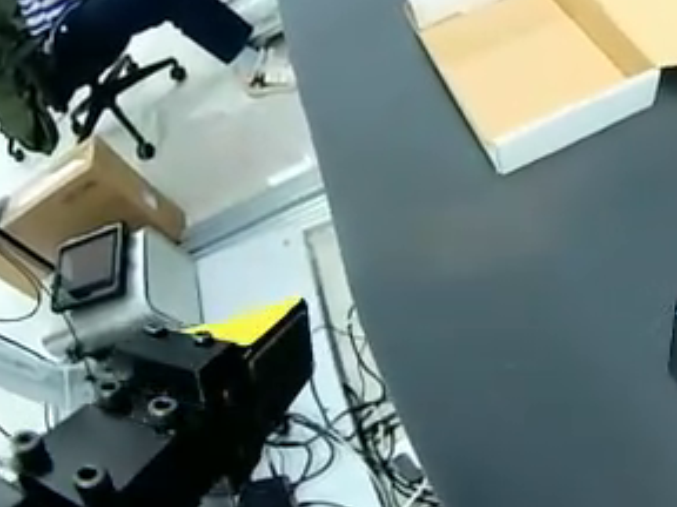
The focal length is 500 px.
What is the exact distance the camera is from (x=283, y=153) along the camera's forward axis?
149.2cm

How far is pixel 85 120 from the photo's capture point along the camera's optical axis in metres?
1.845

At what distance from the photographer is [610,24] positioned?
1.050 ft

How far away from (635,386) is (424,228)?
7.12 inches

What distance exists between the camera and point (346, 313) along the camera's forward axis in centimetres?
116.3

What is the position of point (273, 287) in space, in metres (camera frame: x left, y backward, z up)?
(0.161, -1.215, -0.086)

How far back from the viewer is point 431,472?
0.286m

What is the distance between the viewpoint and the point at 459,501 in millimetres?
272

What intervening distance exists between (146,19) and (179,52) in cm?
64.0

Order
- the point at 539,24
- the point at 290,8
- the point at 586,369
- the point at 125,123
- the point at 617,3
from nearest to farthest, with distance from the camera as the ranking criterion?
1. the point at 586,369
2. the point at 617,3
3. the point at 539,24
4. the point at 290,8
5. the point at 125,123

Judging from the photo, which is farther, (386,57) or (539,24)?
(386,57)

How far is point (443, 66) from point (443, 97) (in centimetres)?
3.6

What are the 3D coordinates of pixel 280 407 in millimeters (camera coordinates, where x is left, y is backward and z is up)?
(15, -110, -35)

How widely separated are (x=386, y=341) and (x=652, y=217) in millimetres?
199

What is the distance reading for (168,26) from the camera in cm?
218.1

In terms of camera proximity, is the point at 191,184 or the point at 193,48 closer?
the point at 191,184

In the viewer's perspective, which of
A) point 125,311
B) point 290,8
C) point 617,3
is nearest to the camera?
point 617,3

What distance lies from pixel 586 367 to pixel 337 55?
36.9 cm

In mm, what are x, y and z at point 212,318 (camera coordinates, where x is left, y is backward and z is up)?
(328, -1243, -173)

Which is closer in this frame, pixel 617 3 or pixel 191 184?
pixel 617 3

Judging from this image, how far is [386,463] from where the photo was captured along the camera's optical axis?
3.225ft

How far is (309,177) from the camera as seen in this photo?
4.522ft

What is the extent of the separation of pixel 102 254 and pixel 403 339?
1006mm
